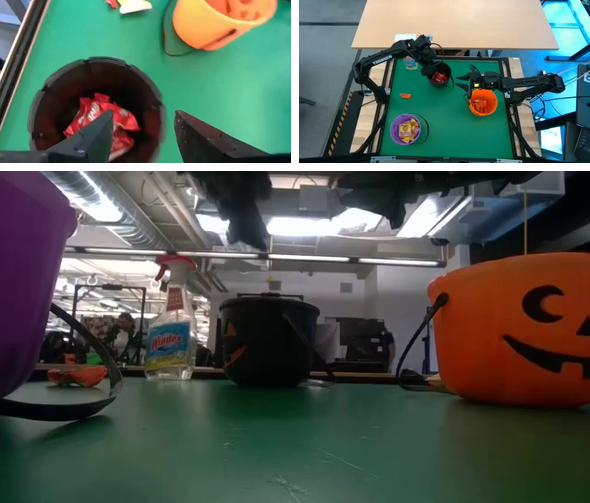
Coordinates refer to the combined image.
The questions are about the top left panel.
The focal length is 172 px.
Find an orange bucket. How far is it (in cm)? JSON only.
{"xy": [220, 16], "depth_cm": 29.9}
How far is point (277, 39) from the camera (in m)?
0.47
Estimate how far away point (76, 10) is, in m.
0.43
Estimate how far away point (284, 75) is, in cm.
44.1
